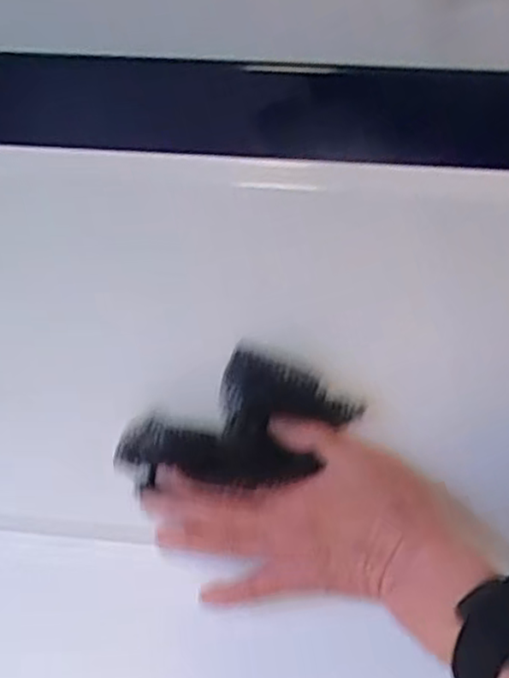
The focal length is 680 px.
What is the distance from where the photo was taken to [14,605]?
433 mm

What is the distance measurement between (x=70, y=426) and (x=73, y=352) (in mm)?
47

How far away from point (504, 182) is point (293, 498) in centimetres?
19.8

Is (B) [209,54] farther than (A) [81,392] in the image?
No

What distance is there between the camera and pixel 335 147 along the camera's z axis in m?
0.356

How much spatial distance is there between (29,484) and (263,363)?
16.5 centimetres

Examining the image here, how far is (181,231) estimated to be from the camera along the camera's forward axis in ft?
1.176

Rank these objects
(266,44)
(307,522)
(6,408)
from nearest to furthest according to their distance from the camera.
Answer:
(266,44) < (307,522) < (6,408)

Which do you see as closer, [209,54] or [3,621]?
[209,54]

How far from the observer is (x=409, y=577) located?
336mm

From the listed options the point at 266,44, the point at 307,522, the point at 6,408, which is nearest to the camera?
the point at 266,44

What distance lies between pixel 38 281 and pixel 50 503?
135 millimetres

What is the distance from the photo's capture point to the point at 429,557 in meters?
0.336

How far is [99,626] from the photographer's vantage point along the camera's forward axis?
1.425ft

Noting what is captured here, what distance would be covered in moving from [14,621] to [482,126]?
0.409m

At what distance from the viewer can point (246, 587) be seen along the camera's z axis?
382 mm

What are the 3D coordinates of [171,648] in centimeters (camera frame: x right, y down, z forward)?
(-5.3, 19.9, 43.4)

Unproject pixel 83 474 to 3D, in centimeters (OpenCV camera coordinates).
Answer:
(-10.3, 8.2, 40.7)

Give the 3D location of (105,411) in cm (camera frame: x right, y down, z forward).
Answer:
(-8.9, 4.4, 40.4)

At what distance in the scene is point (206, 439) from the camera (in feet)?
1.213

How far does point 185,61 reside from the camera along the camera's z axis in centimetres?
35.7

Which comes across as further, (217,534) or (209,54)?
(217,534)

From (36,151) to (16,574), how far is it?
260 millimetres
